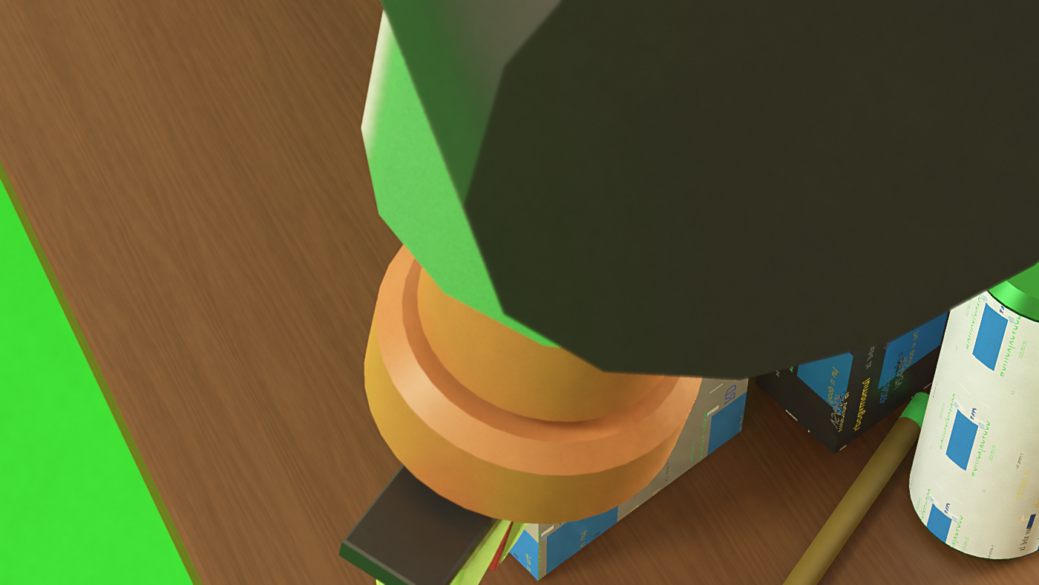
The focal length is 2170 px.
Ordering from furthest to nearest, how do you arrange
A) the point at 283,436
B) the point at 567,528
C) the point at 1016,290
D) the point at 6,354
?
the point at 6,354
the point at 283,436
the point at 567,528
the point at 1016,290

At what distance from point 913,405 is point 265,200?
254mm

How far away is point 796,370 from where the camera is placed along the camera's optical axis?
29.07 inches

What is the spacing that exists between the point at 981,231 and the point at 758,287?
32mm

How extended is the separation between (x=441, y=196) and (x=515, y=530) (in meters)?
0.16

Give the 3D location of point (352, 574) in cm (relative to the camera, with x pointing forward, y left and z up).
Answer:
(71.9, 5.5, -9.3)

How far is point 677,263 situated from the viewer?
0.901 feet

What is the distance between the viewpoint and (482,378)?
0.37 metres

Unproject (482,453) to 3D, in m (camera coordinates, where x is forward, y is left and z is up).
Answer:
(0.373, 0.006, -0.028)

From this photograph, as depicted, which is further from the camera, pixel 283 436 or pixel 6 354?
pixel 6 354

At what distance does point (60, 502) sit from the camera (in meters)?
1.48

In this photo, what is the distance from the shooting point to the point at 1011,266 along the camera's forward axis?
298 mm

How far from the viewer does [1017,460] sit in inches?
26.46

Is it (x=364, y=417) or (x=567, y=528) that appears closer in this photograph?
(x=567, y=528)

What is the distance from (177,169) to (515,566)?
220 millimetres

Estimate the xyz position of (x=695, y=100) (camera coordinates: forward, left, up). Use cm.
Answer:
(25.2, -2.0, 2.2)

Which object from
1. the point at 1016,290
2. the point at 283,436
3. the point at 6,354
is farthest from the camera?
the point at 6,354

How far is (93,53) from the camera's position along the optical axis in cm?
87.1

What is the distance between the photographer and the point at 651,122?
0.25 metres

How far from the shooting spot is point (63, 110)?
2.793 ft

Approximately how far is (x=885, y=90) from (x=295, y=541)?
0.49m

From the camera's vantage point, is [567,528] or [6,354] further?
[6,354]

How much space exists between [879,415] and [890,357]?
0.111 feet
